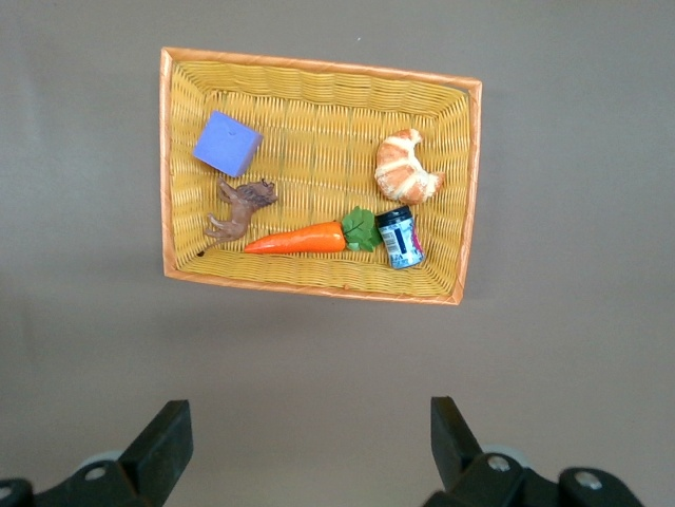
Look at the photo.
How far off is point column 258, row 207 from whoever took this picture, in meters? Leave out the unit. 0.558
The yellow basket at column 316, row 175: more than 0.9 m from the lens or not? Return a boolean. false
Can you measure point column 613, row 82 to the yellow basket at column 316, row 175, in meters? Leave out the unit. 0.429
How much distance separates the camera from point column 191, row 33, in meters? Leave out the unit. 0.547
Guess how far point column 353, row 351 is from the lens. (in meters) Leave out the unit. 0.613
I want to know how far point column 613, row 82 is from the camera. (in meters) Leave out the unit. 0.558
